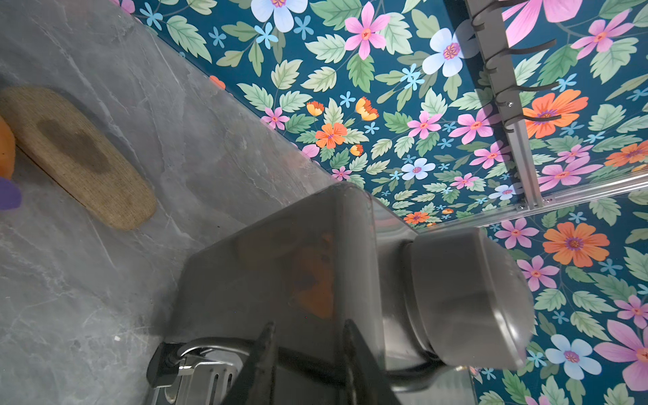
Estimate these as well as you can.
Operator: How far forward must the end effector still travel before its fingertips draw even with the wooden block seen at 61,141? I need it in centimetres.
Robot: 16.4 centimeters.
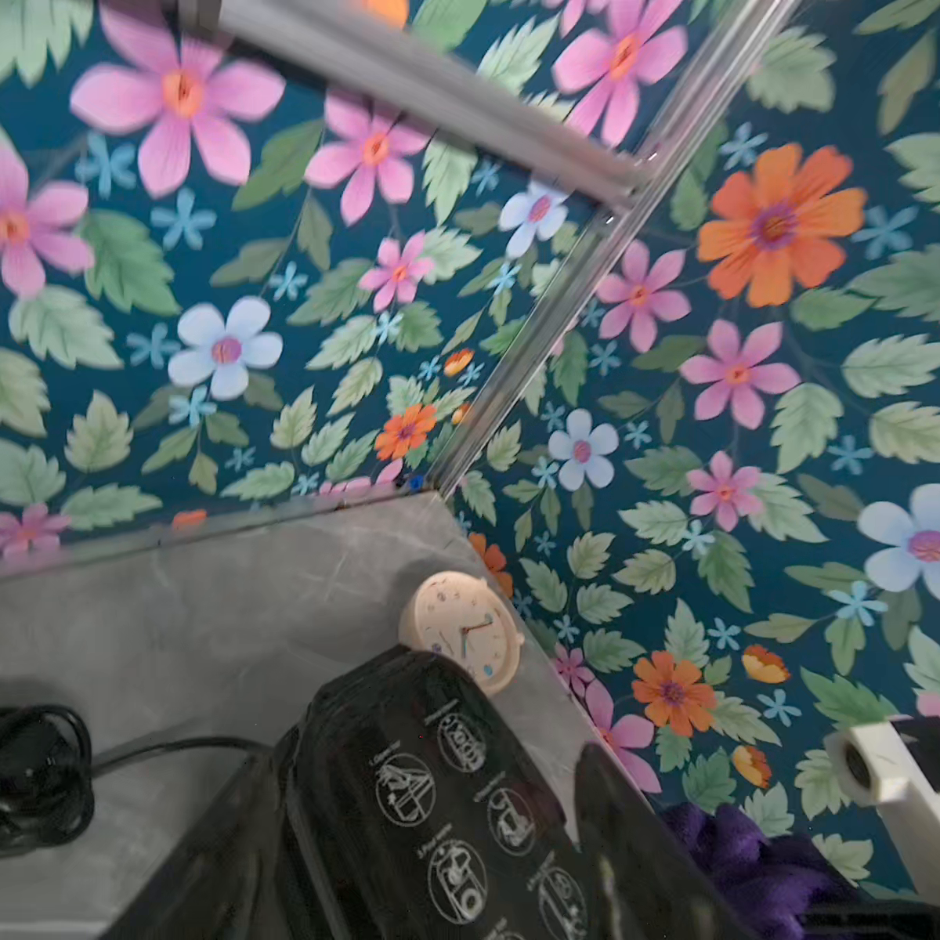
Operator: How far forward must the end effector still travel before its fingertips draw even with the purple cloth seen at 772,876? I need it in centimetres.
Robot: 6.3 centimeters.
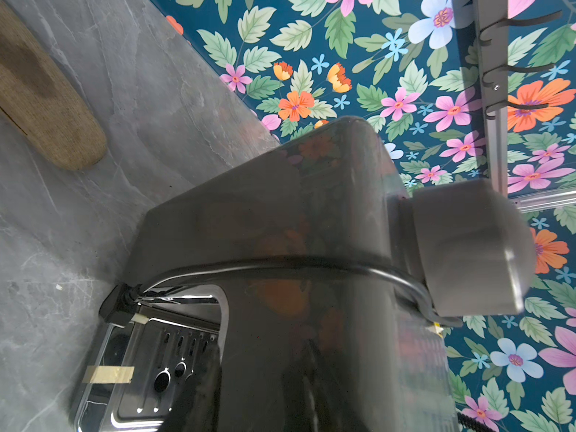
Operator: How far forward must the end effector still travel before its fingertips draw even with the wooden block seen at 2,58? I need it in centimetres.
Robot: 17.6 centimeters.
